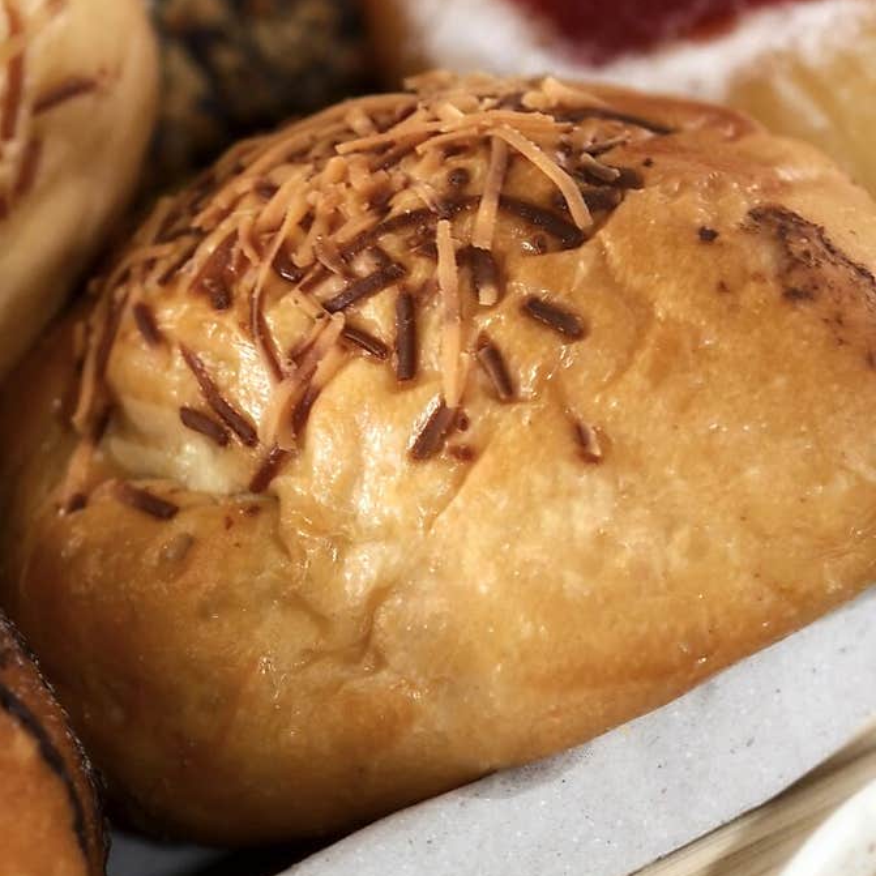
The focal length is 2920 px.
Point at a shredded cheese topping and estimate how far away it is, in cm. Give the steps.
Pixel: (362, 266)
Edge pixels: (71, 415), (663, 124)
Size in pixels = sqrt((663 - 71)^2 + (415 - 124)^2) = 660 px
Actual size: about 6.9 cm
Distance from the camera = focal length * actual size / size in pixels = 2920 * 6.9 / 660 = 30.5 cm
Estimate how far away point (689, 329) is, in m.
0.30
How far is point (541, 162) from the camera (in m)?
0.30
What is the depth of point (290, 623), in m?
0.30
